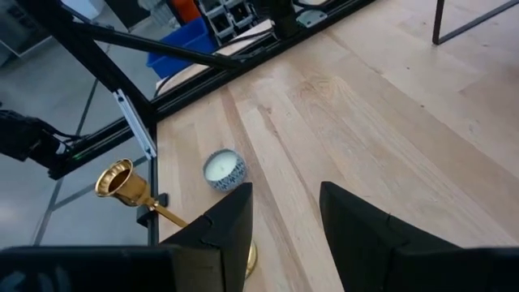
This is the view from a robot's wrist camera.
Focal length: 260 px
Turned upside down, would this picture show the small blue candle seen at (x=222, y=169) on the gripper's right?

Yes

Without any mirroring error, which side of the gripper does the small blue candle seen at (x=222, y=169) show up on in the camera image, right or left?

Left

